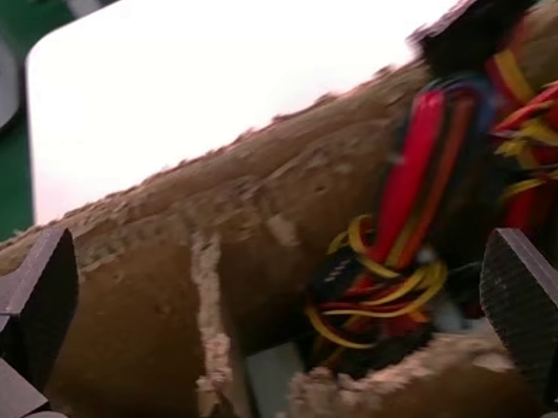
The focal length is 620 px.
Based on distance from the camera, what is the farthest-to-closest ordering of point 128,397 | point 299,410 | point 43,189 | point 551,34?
1. point 43,189
2. point 128,397
3. point 551,34
4. point 299,410

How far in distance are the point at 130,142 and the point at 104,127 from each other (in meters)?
0.055

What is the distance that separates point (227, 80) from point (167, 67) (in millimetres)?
99

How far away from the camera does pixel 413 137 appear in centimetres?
24.8

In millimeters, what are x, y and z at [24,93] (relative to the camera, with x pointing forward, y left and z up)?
(1998, 841, 384)

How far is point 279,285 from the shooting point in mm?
312

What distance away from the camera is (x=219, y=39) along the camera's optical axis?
0.801 meters

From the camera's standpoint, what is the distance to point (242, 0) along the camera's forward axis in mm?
835

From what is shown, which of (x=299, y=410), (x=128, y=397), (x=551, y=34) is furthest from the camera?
(x=128, y=397)

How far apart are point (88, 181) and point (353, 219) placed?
0.485m

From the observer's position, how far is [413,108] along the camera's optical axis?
0.815 ft

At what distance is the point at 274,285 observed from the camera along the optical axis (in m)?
0.311

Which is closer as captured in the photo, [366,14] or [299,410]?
[299,410]

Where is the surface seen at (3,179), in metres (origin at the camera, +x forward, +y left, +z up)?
(1.797, 0.821, 0.087)

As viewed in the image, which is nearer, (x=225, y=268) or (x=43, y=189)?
(x=225, y=268)

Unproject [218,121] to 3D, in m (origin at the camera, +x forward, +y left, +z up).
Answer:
(0.705, 0.070, 0.100)

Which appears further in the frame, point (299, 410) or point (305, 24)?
point (305, 24)

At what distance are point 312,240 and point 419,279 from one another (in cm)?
5.5

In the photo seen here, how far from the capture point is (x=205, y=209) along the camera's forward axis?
27.3 centimetres

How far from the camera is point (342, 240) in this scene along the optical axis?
298 mm

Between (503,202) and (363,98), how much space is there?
7.1 centimetres

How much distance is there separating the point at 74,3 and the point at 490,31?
4.488ft

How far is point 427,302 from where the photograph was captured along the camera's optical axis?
27.2 cm
